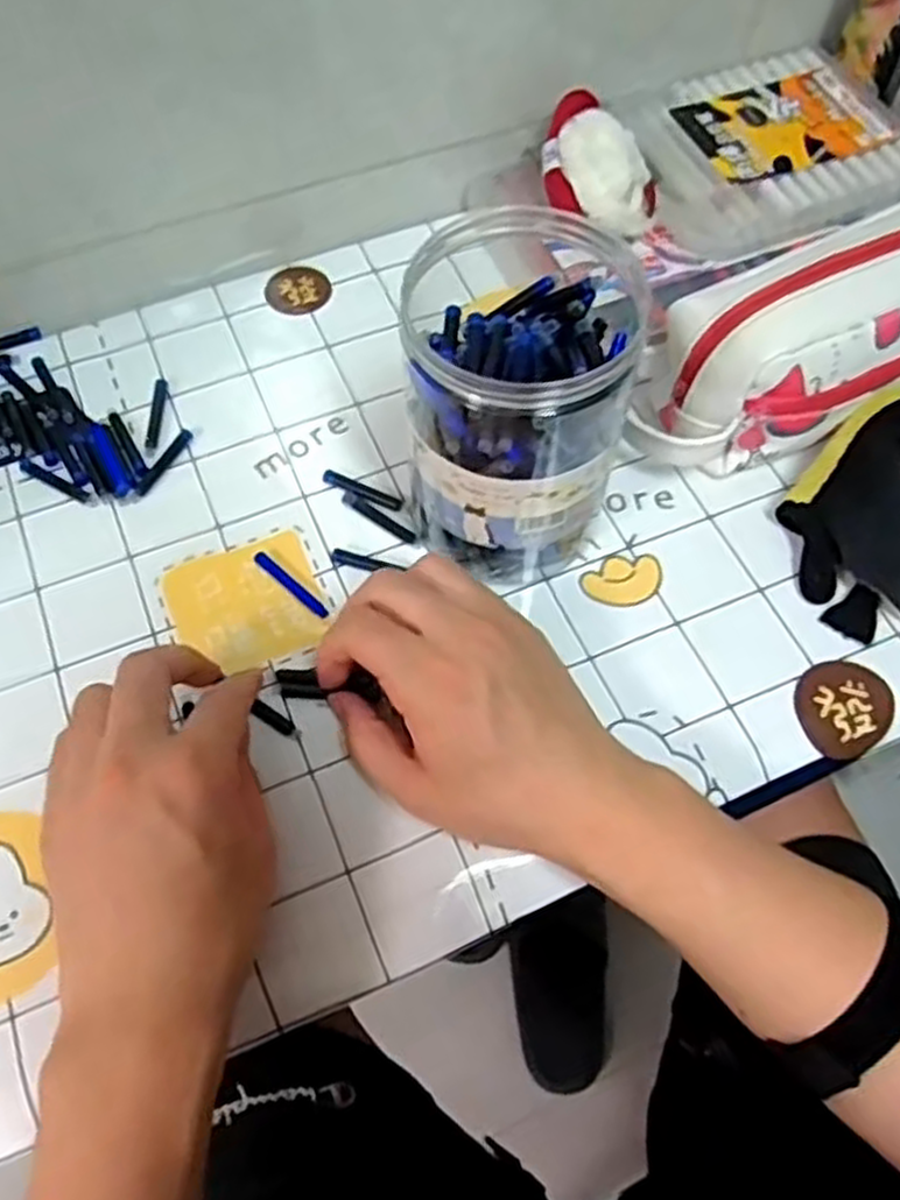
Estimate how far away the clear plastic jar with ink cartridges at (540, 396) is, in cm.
41.4
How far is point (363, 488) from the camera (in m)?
0.475
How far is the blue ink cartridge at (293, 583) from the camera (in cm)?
45.1
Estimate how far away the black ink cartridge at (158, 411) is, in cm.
50.4
